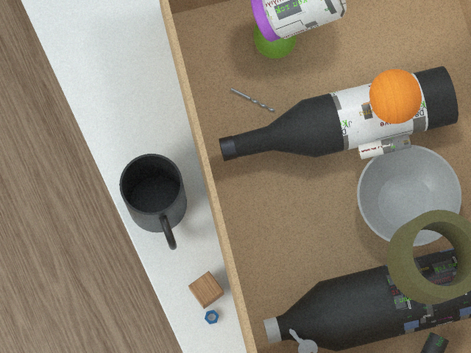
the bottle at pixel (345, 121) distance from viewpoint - 148 cm
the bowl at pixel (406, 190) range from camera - 153 cm
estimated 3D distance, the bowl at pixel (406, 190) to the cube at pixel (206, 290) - 29 cm
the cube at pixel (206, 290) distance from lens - 148 cm
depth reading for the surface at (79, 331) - 231 cm
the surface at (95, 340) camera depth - 231 cm
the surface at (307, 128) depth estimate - 148 cm
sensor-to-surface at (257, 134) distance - 150 cm
